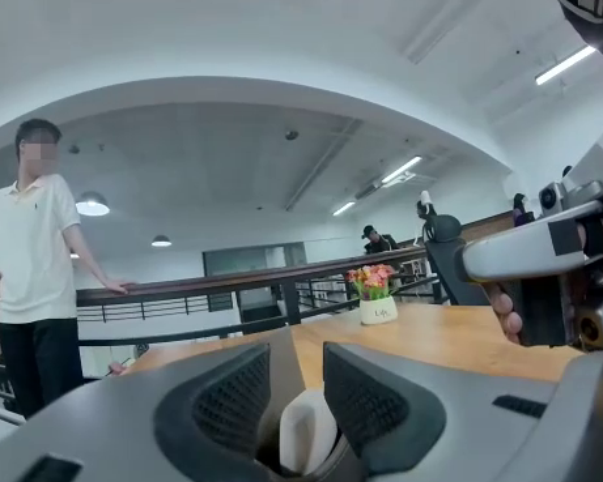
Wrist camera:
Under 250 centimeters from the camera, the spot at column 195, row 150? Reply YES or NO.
NO
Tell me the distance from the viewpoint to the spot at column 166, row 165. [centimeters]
around 381.4 centimeters
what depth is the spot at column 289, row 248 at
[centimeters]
around 790.1 centimeters
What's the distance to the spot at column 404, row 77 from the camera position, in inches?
around 78.9 inches
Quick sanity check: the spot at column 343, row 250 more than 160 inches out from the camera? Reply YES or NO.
YES
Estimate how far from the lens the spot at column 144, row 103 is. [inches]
around 41.9 inches
